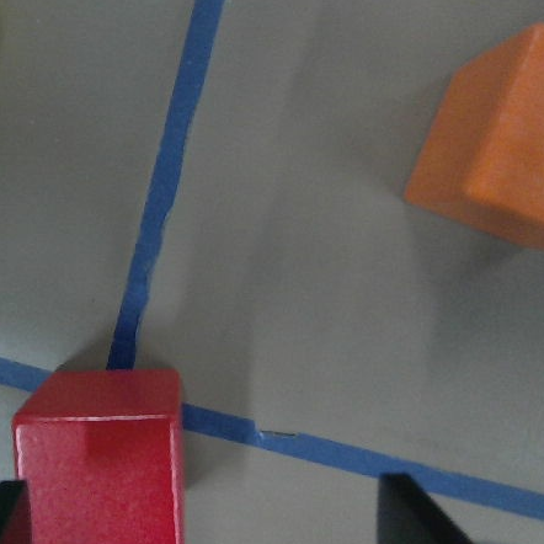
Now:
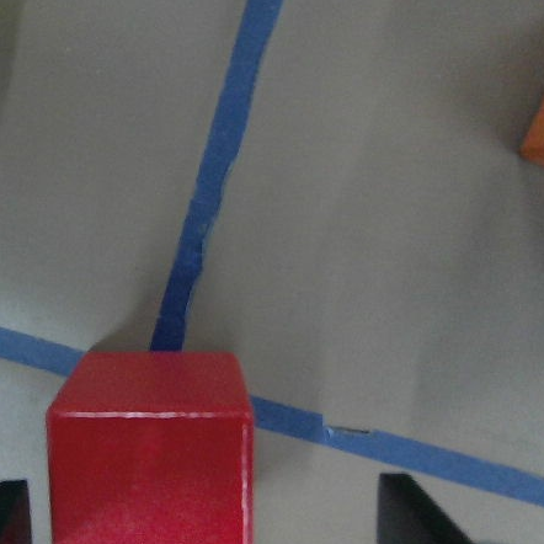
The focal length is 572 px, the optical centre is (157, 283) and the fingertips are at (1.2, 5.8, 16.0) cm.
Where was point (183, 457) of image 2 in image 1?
[124, 453]
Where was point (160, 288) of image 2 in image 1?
[113, 317]
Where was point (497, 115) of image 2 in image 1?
[383, 168]
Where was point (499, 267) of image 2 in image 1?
[394, 293]
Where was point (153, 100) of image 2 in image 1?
[102, 162]
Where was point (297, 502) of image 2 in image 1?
[236, 497]
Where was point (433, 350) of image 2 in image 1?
[344, 363]
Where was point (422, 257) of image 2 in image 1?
[329, 287]
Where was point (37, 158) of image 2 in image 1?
[8, 211]
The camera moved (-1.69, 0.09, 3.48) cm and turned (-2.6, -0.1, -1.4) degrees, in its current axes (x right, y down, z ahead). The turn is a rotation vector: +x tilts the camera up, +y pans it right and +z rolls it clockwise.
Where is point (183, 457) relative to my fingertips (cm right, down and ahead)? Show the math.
Match in image 1: (124, 453)
Lens distortion: small
Without the rotation = (124, 453) rotated by (2.6, 0.1, 1.4) degrees = (122, 424)
Shift in x = 122 - 183 = -61 px
Pixels from centre = 122 - 157 = -35 px
Depth = (focal length × move right - pixels from centre × move ahead) / shift = (572 × (-1.69) - (-35) × 3.48) / (-61) = (-966.68 - (-121.8)) / (-61) = -844.88 / (-61) = 13.9 cm
Right of the camera = (x - centre x) × depth / focal length = (183 - 157) × 13.9 / 572 = 0.6 cm
Down from the camera = (y - centre y) × depth / focal length = (457 - 283) × 13.9 / 572 = 4.2 cm
From the fingertips = (right, down, depth) - fingertips = (0.6, 4.2, 13.9) - (1.2, 5.8, 16.0) = (-0.6, -1.6, -2.1) cm
Between the fingers? maybe
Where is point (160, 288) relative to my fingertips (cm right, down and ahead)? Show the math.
Match in image 1: (113, 317)
Lens distortion: small
Without the rotation = (113, 317) rotated by (2.6, 0.1, 1.4) degrees = (114, 290)
Shift in x = 114 - 160 = -46 px
Pixels from centre = 114 - 157 = -43 px
Depth = (focal length × move right - pixels from centre × move ahead) / shift = (572 × (-1.69) - (-43) × 3.48) / (-46) = (-966.68 - (-149.64)) / (-46) = -817.04 / (-46) = 17.8 cm
Right of the camera = (x - centre x) × depth / focal length = (160 - 157) × 17.8 / 572 = 0.1 cm
Down from the camera = (y - centre y) × depth / focal length = (288 - 283) × 17.8 / 572 = 0.2 cm
From the fingertips = (right, down, depth) - fingertips = (0.1, 0.2, 17.8) - (1.2, 5.8, 16.0) = (-1.1, -5.6, 1.8) cm
Between the fingers? no
